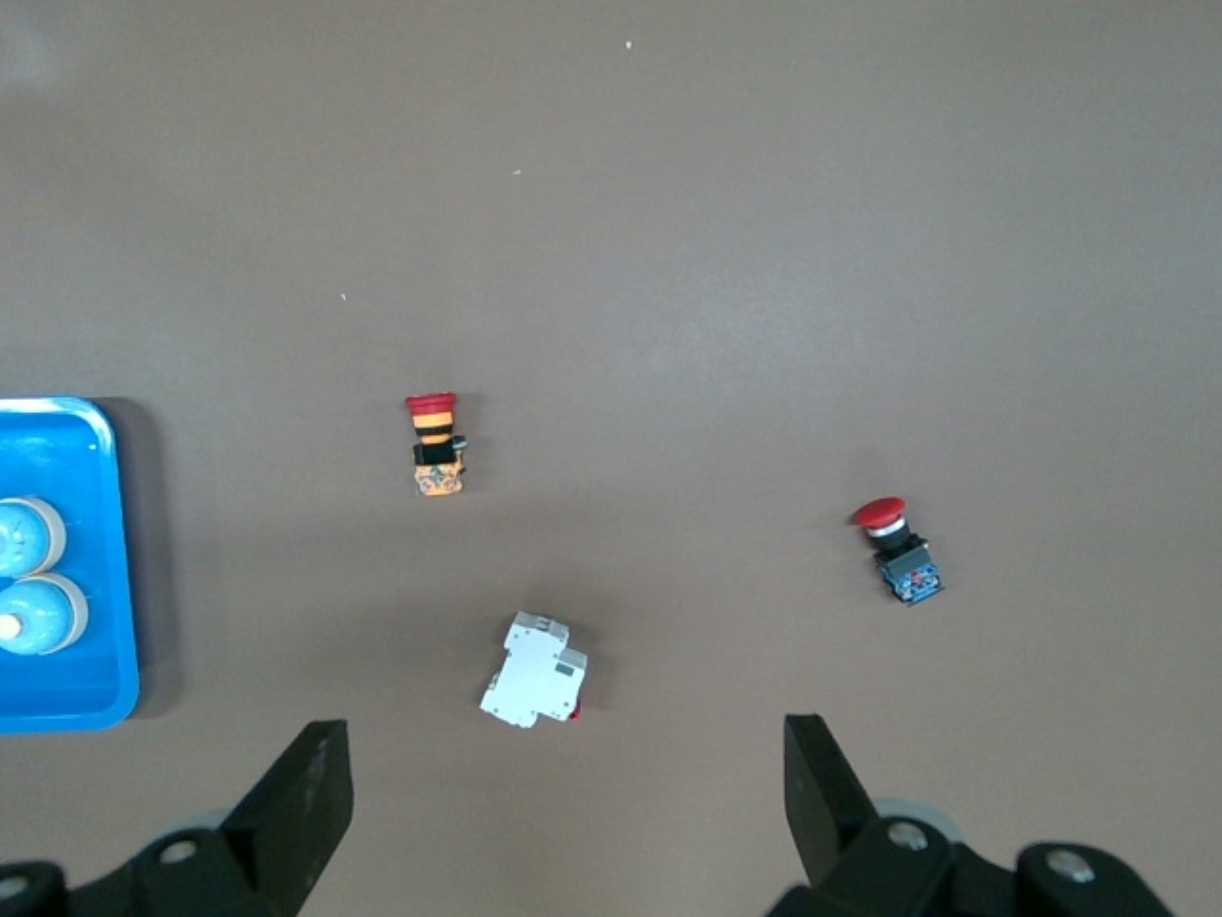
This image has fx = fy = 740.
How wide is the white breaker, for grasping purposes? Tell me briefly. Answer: Around 6 cm, I'd say.
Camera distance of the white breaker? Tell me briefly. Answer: It's about 56 cm away.
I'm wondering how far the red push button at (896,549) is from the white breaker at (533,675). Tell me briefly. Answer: About 29 cm apart.
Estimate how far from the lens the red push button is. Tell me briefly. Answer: Its depth is about 56 cm.
